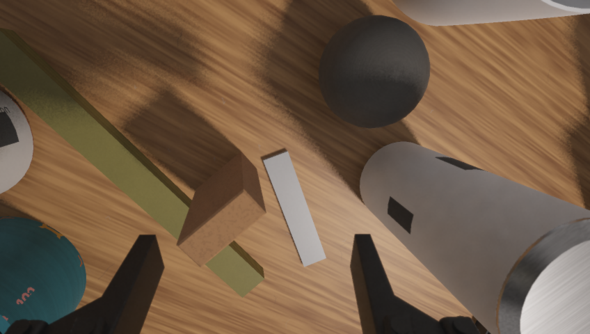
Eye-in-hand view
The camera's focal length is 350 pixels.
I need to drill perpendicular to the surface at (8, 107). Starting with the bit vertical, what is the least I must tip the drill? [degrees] 90°
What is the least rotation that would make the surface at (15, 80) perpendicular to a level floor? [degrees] 90°
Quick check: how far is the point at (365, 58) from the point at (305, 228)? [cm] 11.6 centimeters
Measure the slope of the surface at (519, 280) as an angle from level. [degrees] 45°
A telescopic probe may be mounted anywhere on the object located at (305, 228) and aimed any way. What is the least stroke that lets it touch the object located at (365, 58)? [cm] 3.8 centimeters
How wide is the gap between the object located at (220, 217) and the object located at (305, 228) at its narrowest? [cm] 0.5 centimeters
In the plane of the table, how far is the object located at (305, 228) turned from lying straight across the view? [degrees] 71°
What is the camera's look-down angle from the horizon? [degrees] 73°
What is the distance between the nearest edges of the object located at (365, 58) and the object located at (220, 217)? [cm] 5.4 centimeters
